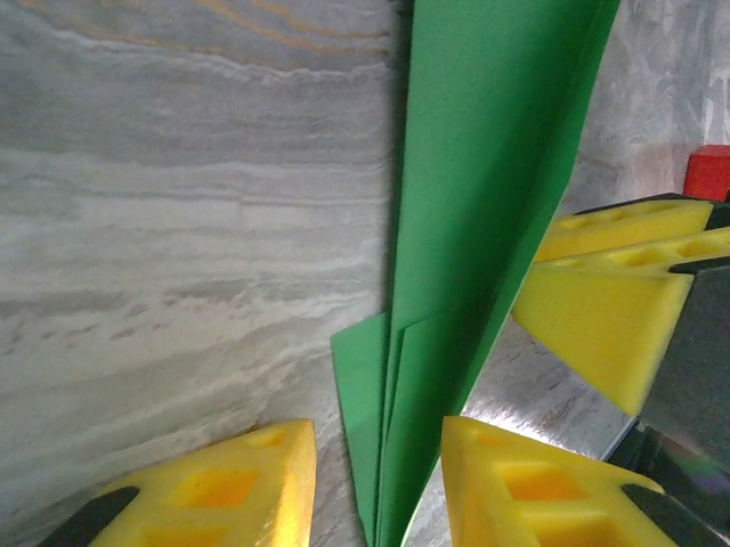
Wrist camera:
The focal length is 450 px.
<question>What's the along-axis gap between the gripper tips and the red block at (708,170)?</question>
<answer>19.3 cm</answer>
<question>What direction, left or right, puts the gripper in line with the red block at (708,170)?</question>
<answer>right</answer>
